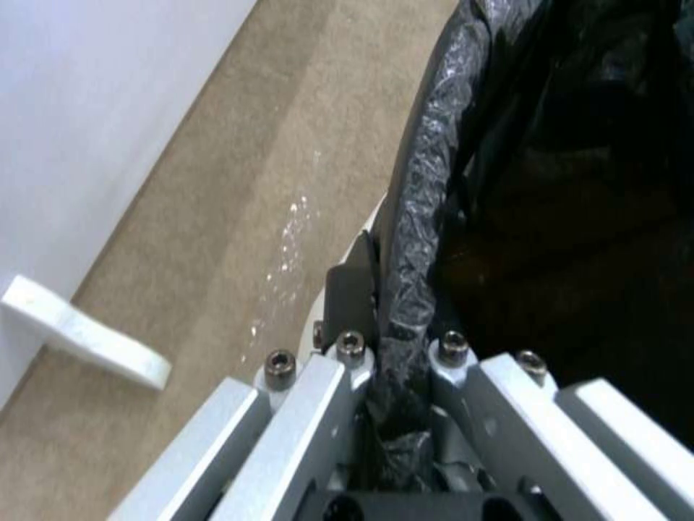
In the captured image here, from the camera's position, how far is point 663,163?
0.552 ft

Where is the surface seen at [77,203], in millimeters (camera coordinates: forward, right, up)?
(398, -304, 48)

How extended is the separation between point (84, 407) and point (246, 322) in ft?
0.637

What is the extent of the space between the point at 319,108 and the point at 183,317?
1.199ft

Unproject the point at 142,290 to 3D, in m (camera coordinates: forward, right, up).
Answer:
(0.467, -0.269, -0.030)

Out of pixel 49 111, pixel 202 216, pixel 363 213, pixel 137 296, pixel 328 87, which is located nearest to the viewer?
pixel 49 111

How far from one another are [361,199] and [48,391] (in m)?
0.457

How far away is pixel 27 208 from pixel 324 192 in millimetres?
369

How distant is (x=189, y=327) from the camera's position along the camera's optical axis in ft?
1.512

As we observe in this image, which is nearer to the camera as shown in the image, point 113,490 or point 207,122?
point 113,490

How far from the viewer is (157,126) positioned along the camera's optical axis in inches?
19.92

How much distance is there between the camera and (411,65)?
75.7 centimetres

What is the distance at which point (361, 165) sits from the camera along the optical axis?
0.623 meters

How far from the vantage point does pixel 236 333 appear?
1.543 ft

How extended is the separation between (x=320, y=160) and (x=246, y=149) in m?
0.123

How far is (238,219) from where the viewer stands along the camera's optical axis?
20.98 inches

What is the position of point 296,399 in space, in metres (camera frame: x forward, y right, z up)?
(0.080, -0.011, -0.024)

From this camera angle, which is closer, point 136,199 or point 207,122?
point 136,199

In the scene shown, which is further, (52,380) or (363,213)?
(363,213)

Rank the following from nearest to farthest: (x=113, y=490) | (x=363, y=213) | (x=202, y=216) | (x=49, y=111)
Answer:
(x=49, y=111)
(x=113, y=490)
(x=202, y=216)
(x=363, y=213)

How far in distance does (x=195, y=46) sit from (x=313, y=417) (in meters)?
0.589

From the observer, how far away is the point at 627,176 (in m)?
0.178

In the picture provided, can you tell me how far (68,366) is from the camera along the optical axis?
1.367 ft
